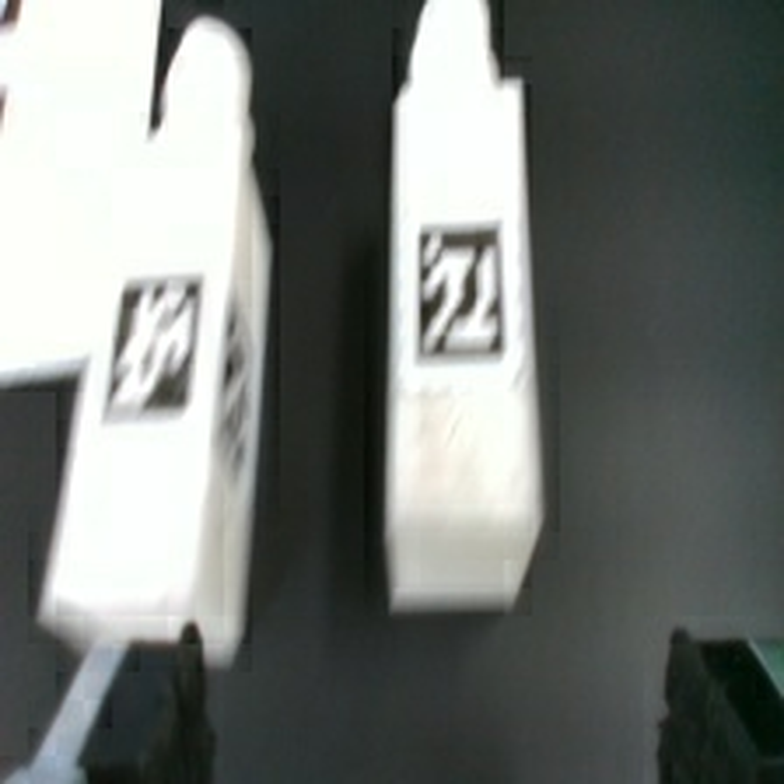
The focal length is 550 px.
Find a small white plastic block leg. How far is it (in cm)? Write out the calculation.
Position in the image: (463, 470)
Edges: (393, 304), (530, 304)
Apparent size = 530 − 393 = 137 px
Actual size ≈ 3.0 cm
Depth = focal length × actual size ÷ apparent size = 550 × 3.0 ÷ 137 = 12.0 cm
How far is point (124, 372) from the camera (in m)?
0.123
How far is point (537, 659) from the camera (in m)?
0.134
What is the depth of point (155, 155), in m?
0.138
